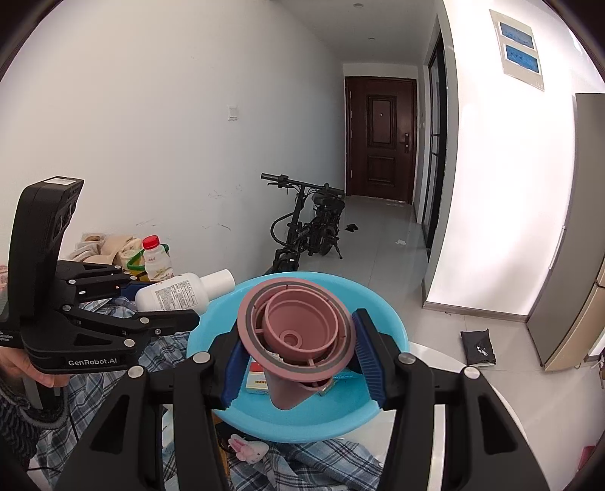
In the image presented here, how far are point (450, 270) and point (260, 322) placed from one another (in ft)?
5.108

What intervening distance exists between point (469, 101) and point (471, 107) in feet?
0.113

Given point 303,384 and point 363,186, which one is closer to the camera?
point 303,384

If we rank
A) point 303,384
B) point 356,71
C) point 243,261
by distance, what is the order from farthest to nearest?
point 356,71 > point 243,261 > point 303,384

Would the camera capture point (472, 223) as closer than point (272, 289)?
No

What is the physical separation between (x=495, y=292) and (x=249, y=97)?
212.8 cm

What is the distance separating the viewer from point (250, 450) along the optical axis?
20.4 centimetres

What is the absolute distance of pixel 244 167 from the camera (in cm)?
136.7

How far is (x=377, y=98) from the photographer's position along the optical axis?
3.033 metres

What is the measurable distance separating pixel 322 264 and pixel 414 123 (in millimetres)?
2886

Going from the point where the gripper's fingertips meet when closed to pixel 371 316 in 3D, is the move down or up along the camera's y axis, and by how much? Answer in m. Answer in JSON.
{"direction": "down", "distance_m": 0.065}

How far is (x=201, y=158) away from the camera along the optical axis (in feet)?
3.380

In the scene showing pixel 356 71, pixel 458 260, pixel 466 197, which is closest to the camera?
pixel 466 197

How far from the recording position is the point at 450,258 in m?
1.267

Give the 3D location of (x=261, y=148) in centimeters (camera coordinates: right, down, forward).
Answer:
(-28.1, -73.8, 150.0)

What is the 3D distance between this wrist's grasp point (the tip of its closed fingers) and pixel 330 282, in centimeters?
28.9

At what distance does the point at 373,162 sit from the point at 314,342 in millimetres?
4047

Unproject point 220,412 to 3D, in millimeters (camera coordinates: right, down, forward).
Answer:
(-85, 166, 190)

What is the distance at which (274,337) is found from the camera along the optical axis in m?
0.093

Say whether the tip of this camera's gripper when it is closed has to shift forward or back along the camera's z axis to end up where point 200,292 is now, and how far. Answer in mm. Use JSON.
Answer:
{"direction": "forward", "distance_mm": 44}

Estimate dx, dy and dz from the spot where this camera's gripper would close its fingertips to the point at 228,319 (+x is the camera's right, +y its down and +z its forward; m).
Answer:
(-0.124, 0.074, 0.238)

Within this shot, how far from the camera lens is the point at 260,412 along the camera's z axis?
0.932ft

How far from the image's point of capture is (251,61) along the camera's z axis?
3.667 ft

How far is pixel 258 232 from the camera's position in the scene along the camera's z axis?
5.505 feet

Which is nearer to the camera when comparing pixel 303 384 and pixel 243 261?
pixel 303 384

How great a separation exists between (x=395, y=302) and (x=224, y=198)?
135.1 cm

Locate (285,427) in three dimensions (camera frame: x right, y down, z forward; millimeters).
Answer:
(-15, 169, 179)
